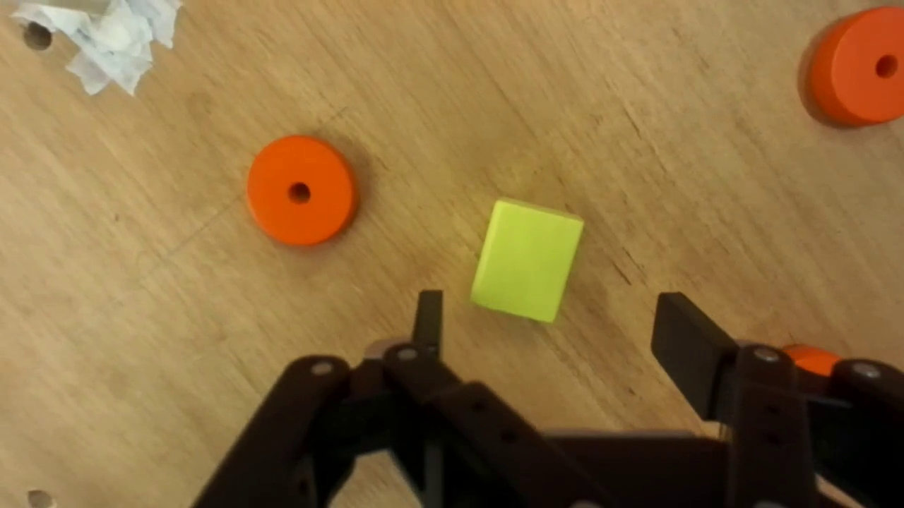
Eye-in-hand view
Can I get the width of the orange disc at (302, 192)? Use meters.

0.037 meters.

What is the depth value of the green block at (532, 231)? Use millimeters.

159 millimeters.

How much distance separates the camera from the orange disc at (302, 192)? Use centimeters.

17.8 centimeters.

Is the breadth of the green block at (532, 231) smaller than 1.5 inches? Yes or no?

Yes.

